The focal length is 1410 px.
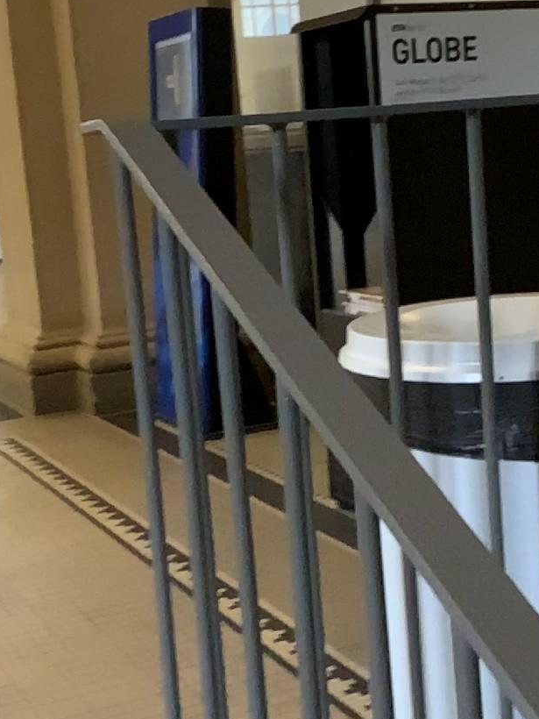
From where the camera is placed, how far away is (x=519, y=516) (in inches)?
62.9

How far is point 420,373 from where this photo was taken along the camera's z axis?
5.39ft

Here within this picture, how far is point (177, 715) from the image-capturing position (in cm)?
126

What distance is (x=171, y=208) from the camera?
1.08m

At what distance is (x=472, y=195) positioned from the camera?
2.96 m

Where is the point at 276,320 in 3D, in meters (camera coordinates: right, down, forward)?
(0.00, -0.03, 0.94)

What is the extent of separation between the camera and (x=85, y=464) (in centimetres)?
456

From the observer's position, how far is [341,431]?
833mm

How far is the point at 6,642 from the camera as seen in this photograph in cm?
290

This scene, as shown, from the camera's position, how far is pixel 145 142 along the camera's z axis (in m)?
1.19
